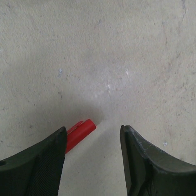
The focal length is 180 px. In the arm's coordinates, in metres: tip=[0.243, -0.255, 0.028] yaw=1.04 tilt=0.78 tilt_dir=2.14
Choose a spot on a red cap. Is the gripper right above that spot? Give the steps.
Red cap: at (80, 131)
Going straight down, the gripper lands at: (91, 124)
Error right in the image ≈ -0.010 m
Error up in the image ≈ -0.005 m
Image right, in the arm's axes = (cos(yaw), sin(yaw)) = (cos(1.04), sin(1.04)) = (0.506, 0.862)
Image up, in the arm's axes = (-sin(yaw), cos(yaw)) = (-0.862, 0.506)
Move = error right * image right + error up * image up = -0.010 * (0.506, 0.862) + (-0.005) * (-0.862, 0.506) = (-0.001, -0.011) m
New position = tip + move = (0.243, -0.255) + (-0.001, -0.011) = (0.242, -0.266) m
Distance to move = sqrt((-0.001)^2 + (-0.011)^2) = 0.011 m
Lined up (within 0.02 m)? 0.011 < 0.02, so yes
